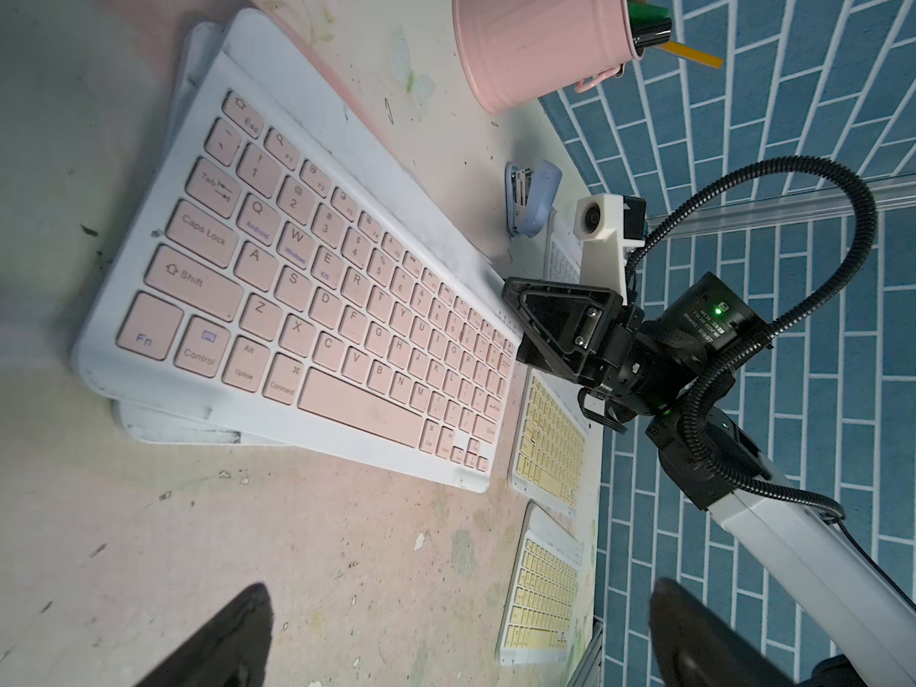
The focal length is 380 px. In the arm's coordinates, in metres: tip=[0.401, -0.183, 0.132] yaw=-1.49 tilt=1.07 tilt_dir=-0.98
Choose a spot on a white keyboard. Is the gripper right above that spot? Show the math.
White keyboard: pixel (299, 318)
Spot straight below the gripper: (221, 495)
Offset right in the picture: about 0.029 m
Offset up in the picture: about 0.069 m
Picture right, in the arm's axes = (cos(yaw), sin(yaw)) = (cos(-1.49), sin(-1.49)) = (0.081, -0.997)
Picture up, in the arm's axes = (-sin(yaw), cos(yaw)) = (0.997, 0.081)
Move = offset right * picture right + offset up * picture up = 0.029 * (0.081, -0.997) + 0.069 * (0.997, 0.081) = (0.071, -0.023) m
New position = tip + move = (0.401, -0.183) + (0.071, -0.023) = (0.472, -0.206) m
Length of the move = sqrt(0.071^2 + (-0.023)^2) = 0.075 m
Lined up (within 0.02 m)? 0.075 >= 0.02, so no
